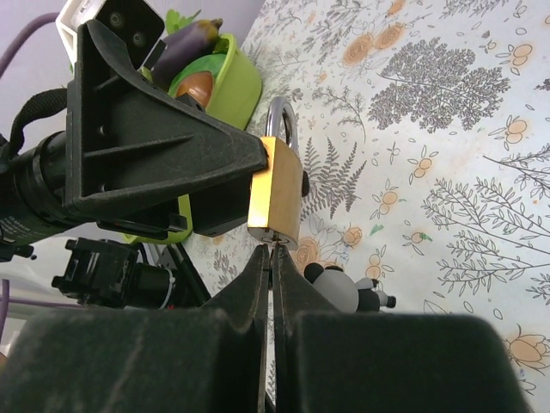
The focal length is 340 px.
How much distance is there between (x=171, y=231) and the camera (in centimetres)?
20.2

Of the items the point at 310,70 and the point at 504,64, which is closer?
the point at 504,64

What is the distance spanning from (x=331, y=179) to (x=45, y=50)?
1.883 feet

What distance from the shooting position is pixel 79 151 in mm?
146

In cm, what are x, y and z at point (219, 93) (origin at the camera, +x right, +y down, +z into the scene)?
(-7.5, -15.7, 45.3)

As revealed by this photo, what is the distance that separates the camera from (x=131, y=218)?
170 mm

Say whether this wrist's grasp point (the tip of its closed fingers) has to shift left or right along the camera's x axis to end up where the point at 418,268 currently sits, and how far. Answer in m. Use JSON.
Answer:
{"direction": "right", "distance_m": 0.099}

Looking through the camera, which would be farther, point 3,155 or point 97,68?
point 3,155

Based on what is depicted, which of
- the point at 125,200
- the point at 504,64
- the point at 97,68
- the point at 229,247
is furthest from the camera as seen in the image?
the point at 229,247

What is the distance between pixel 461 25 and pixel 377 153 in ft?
0.403

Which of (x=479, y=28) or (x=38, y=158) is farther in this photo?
(x=479, y=28)

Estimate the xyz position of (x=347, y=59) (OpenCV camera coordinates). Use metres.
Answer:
(0.082, -0.170, 0.381)

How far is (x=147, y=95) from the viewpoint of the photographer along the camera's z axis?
15.4cm

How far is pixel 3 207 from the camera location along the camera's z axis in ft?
0.663

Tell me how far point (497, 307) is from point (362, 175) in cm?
15.0

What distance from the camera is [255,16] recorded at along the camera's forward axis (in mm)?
721

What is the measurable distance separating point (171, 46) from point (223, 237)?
0.997 feet

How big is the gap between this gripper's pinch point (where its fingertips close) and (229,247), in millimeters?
287

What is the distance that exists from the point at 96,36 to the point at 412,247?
227 mm

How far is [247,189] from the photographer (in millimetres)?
194

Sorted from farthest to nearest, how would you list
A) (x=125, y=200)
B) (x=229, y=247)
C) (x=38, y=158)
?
(x=229, y=247) → (x=38, y=158) → (x=125, y=200)

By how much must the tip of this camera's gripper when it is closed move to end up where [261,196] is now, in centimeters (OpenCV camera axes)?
(-0.4, -2.5, -1.6)

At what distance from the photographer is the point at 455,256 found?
213mm

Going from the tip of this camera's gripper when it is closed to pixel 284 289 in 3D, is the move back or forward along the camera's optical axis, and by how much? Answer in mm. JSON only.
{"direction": "back", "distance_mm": 55}

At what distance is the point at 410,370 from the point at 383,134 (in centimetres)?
29.1

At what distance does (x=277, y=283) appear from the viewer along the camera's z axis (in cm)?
10.0

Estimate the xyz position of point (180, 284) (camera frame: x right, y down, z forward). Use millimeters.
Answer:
(-134, 105, 479)
